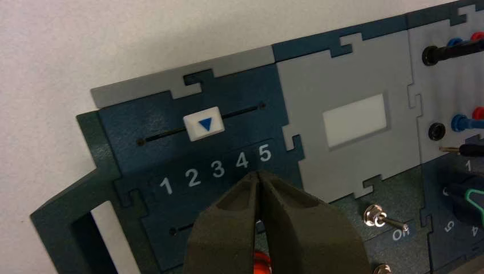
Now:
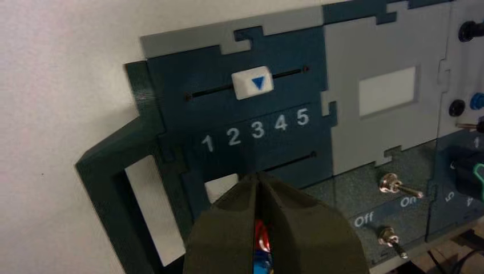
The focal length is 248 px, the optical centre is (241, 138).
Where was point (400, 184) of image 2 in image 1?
[385, 217]
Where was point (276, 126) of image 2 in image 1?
[237, 164]
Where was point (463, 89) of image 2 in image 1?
[440, 111]
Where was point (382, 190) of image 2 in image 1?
[367, 223]
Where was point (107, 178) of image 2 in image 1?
[64, 227]
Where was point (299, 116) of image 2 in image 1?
[262, 152]
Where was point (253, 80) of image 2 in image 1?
[200, 122]
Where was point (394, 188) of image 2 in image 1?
[379, 221]
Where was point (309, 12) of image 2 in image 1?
[259, 52]
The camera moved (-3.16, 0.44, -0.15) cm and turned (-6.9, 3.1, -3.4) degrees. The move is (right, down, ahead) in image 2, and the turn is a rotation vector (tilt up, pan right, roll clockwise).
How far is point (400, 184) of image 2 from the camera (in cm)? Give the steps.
Same point in image 1: (385, 217)
Lens distortion: small
Without the rotation = (385, 217) rotated by (6.9, -3.1, 3.4) degrees = (360, 191)
Shift in x = 360 - 400 = -40 px
Pixels from centre = 360 - 241 = 119 px
Depth = (focal length * move right - pixels from centre * move ahead) / shift = (248 * (-3.16) - 119 * (-0.15)) / (-40) = (-783.68 - (-17.85)) / (-40) = -765.83 / (-40) = 19.1 cm
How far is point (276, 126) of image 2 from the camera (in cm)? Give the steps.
Same point in image 1: (237, 164)
Lens distortion: small
Without the rotation = (237, 164) rotated by (6.9, -3.1, 3.4) degrees = (223, 133)
Shift in x = 223 - 276 = -53 px
Pixels from centre = 223 - 241 = -18 px
Depth = (focal length * move right - pixels from centre * move ahead) / shift = (248 * (-3.16) - (-18) * (-0.15)) / (-53) = (-783.68 - 2.7) / (-53) = -786.38 / (-53) = 14.8 cm
